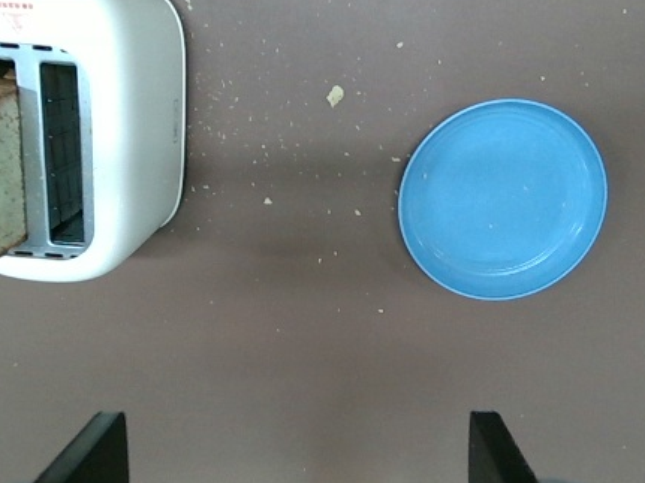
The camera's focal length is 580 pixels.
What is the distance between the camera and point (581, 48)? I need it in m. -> 0.515 metres
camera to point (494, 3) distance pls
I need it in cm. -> 50.5 centimetres
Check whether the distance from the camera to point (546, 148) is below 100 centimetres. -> yes
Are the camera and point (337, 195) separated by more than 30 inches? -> no
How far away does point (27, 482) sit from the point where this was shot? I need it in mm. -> 694 millimetres
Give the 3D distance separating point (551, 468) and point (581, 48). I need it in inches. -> 18.2 inches
